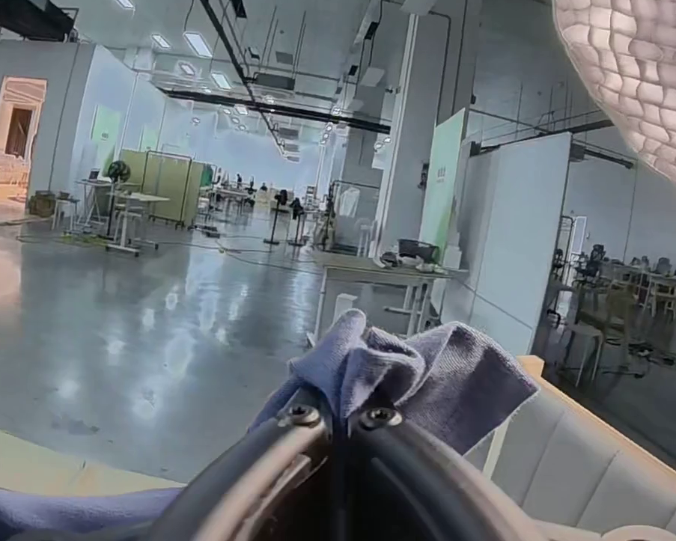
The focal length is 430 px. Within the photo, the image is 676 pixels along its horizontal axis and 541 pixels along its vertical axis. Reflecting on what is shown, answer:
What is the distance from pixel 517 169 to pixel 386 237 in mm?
2970

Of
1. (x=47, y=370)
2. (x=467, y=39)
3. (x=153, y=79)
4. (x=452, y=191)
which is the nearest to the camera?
(x=47, y=370)

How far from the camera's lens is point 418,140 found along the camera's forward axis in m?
5.617

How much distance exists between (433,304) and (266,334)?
6.052ft

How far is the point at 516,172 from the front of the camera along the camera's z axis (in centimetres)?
289.3

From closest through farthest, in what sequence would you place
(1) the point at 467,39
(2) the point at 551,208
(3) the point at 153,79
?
(2) the point at 551,208 < (1) the point at 467,39 < (3) the point at 153,79

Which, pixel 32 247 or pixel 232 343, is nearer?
pixel 232 343

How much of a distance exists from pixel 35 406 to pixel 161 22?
23.427 feet

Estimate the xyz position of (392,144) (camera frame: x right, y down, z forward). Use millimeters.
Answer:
(773, -1768, 5756)

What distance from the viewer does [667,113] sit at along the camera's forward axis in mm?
641

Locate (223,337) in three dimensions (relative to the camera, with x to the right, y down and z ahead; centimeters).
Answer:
(-87.5, 52.5, 319.0)

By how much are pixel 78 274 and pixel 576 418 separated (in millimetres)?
4315

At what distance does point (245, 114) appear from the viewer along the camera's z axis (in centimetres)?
680.7

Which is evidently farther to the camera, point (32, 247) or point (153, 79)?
point (153, 79)

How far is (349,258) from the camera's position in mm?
3259

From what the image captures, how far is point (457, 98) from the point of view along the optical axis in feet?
18.213

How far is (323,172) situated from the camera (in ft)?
23.080

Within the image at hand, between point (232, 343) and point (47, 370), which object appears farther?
point (232, 343)

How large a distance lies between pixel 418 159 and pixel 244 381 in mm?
4166

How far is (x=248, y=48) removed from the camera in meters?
7.123

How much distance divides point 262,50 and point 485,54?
160.93 inches

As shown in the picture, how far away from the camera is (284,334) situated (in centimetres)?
350.2

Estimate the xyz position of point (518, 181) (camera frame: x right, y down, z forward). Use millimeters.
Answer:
(1311, -618, 2854)
